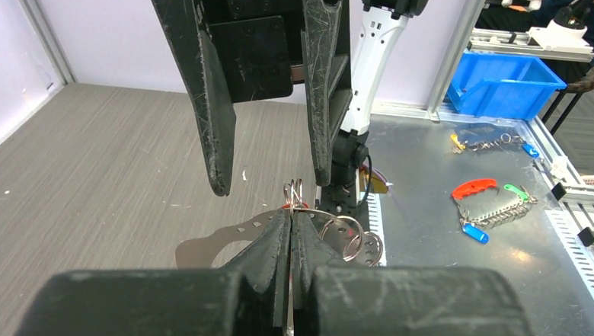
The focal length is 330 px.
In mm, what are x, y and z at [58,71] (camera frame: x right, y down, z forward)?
(-657, -266, 896)

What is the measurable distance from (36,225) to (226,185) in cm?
61.9

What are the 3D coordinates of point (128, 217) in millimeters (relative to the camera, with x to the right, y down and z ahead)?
(-312, 92, 601)

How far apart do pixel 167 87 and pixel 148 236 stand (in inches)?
19.35

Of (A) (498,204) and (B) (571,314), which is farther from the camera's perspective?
(A) (498,204)

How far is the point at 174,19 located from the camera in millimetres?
143

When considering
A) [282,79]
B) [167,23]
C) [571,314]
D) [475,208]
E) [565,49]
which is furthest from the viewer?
[565,49]

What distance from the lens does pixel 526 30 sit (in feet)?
4.583

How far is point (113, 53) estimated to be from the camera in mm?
867

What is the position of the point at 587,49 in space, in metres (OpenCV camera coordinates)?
(1.001, -0.406, 1.140)

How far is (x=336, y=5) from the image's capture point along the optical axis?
0.143 m

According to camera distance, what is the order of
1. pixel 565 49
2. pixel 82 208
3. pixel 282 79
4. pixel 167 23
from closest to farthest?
pixel 167 23 < pixel 282 79 < pixel 82 208 < pixel 565 49

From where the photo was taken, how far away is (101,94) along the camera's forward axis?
876mm

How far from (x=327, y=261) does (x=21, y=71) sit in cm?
101.7

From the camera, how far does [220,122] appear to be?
0.153 meters

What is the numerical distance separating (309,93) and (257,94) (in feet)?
0.210

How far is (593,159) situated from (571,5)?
1496 millimetres

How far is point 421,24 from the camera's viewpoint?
2.478 feet

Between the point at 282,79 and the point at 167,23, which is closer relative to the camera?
the point at 167,23

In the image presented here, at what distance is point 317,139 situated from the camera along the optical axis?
0.465ft

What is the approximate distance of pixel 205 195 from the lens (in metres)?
0.648

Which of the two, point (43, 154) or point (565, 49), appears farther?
point (565, 49)

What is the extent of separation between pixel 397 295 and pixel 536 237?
741 mm
